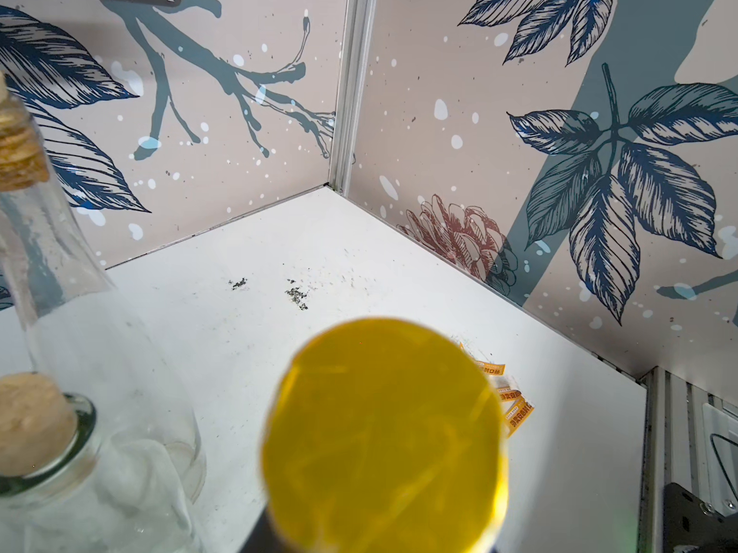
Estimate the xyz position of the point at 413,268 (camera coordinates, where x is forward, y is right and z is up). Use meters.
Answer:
(0.625, 0.085, 0.016)

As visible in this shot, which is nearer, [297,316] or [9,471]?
[9,471]

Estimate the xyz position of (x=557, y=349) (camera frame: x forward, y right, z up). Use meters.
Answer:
(0.544, 0.310, -0.111)

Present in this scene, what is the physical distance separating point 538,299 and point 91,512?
67.9 centimetres

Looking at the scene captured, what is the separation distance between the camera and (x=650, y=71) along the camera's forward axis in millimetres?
397

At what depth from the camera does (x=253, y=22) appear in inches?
19.62

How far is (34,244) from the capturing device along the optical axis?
130mm

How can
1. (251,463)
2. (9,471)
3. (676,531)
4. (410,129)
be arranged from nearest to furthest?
(9,471) < (251,463) < (676,531) < (410,129)

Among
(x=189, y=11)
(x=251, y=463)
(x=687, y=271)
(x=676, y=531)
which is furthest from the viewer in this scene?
(x=687, y=271)

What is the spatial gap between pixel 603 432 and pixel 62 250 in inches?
22.96

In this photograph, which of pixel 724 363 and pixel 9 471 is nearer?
pixel 9 471

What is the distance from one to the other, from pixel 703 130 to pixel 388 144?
0.488 m

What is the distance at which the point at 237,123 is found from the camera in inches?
22.30

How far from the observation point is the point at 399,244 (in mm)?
672

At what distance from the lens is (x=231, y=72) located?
0.512m

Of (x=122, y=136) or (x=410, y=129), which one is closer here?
(x=122, y=136)

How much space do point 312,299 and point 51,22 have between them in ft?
1.401

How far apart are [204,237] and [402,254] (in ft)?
1.203

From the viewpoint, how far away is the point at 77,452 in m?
0.099

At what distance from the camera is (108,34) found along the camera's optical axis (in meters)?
0.380

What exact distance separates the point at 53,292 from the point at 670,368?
770 mm

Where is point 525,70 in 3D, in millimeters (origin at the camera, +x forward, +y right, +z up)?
(478, 232, 287)

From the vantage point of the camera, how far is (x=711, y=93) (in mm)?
377
